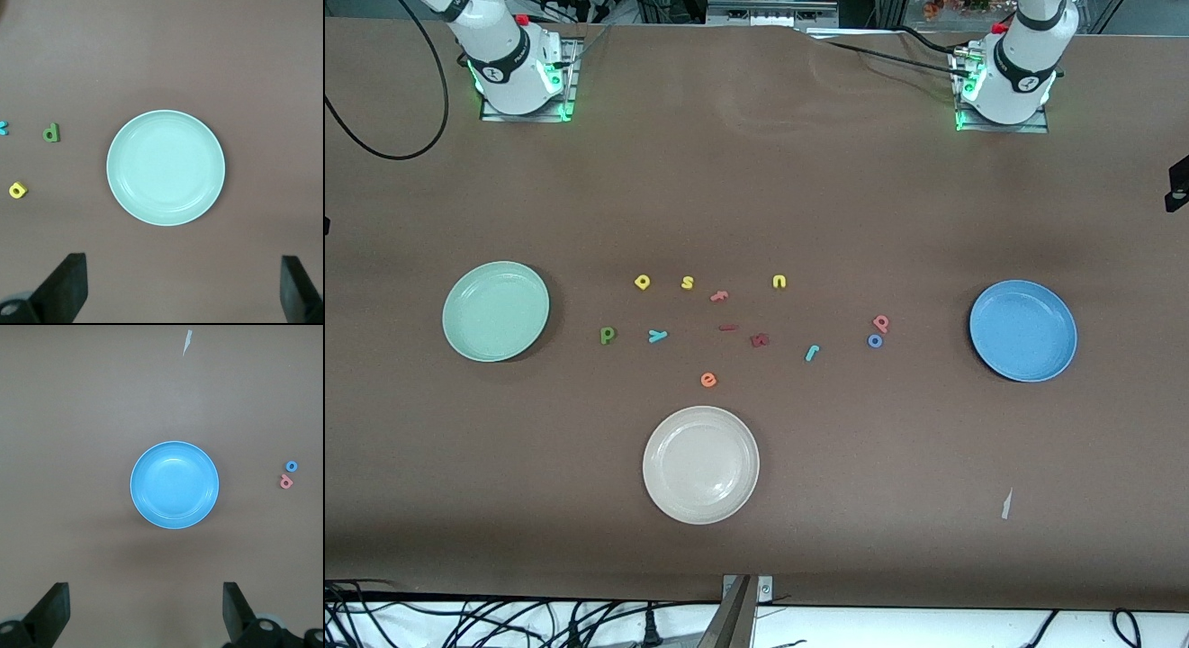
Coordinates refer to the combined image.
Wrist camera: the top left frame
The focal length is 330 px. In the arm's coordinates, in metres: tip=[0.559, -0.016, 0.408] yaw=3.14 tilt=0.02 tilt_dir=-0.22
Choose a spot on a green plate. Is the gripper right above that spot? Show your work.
Green plate: pixel (165, 168)
Spot straight below the gripper: (203, 151)
Gap right in the picture ≈ -0.066 m
Gap up in the picture ≈ -0.030 m
Picture right, in the arm's axes = (cos(yaw), sin(yaw)) = (cos(3.14), sin(3.14)) = (-1.000, 0.002)
Picture up, in the arm's axes = (-sin(yaw), cos(yaw)) = (-0.002, -1.000)
Move = gap right · picture right + gap up · picture up = -0.066 · (-1.000, 0.002) + (-0.030) · (-0.002, -1.000) = (0.066, 0.030) m
Goal = tip + move = (0.559, -0.016) + (0.066, 0.030) = (0.625, 0.014) m
Length of the move = √(0.066² + 0.030²) = 0.072 m
Lined up (within 0.02 m)? 0.072 ≥ 0.02, so no
